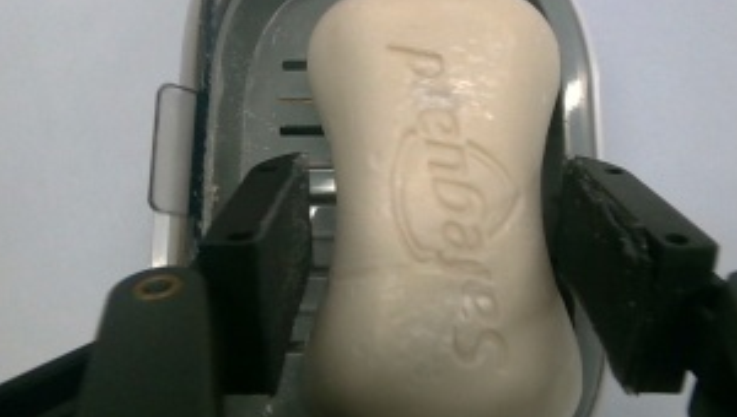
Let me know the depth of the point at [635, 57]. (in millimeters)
It's about 150 mm away.
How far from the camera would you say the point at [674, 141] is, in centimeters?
Looks like 14.5 cm.
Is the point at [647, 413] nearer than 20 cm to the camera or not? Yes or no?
Yes.
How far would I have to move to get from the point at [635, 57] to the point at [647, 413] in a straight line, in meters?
0.099 m
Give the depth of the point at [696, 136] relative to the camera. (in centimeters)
Approximately 14.5 cm.
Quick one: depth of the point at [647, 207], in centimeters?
The depth is 8.1 cm.
